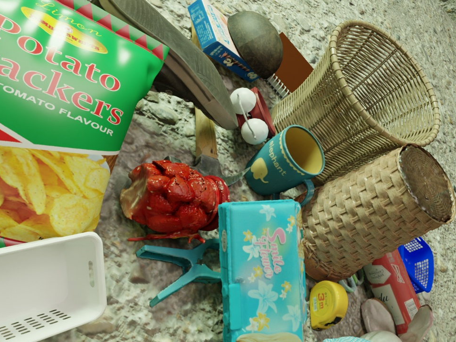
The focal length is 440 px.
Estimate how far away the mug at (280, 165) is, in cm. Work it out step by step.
Edge pixels: (297, 124), (266, 195)
Actual size: about 11.5 cm
Size in pixels = sqrt((297 - 266)^2 + (195 - 124)^2) = 77 px
Distance = focal length * actual size / size in pixels = 440 * 11.5 / 77 = 65.7 cm
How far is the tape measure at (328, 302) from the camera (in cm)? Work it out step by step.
Edge pixels: (326, 280), (326, 329)
Actual size: about 7.0 cm
Size in pixels = 329 - 280 = 49 px
Distance = focal length * actual size / size in pixels = 440 * 7.0 / 49 = 62.9 cm
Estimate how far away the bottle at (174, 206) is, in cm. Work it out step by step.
Edge pixels: (119, 201), (229, 201)
Actual size: about 12.7 cm
Size in pixels = 229 - 119 = 110 px
Distance = focal length * actual size / size in pixels = 440 * 12.7 / 110 = 50.8 cm
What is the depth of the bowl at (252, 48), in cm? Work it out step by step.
Edge pixels: (237, 12), (274, 73)
Actual size: about 12.2 cm
Size in pixels = sqrt((274 - 237)^2 + (73 - 12)^2) = 71 px
Distance = focal length * actual size / size in pixels = 440 * 12.2 / 71 = 75.6 cm
